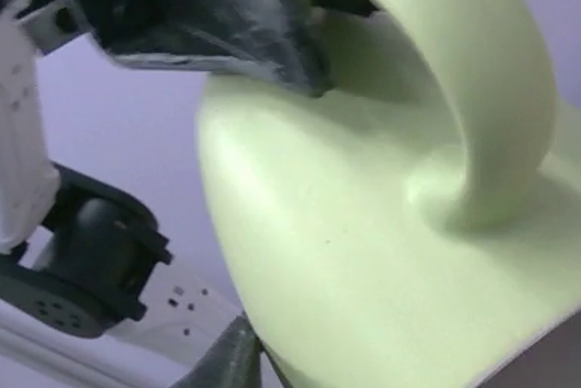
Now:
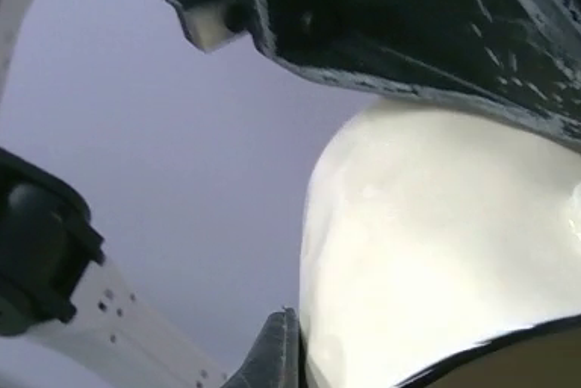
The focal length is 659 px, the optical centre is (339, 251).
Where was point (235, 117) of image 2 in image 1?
hidden
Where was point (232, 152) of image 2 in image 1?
hidden
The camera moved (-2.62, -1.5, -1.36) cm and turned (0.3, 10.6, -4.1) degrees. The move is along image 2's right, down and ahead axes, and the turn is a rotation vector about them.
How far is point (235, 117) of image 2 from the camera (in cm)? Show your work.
Same point in image 1: hidden, so can't triangulate
Depth by eye ≈ 76.3 cm
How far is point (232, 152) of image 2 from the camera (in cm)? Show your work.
Same point in image 1: hidden, so can't triangulate
Depth by eye ≈ 77.8 cm
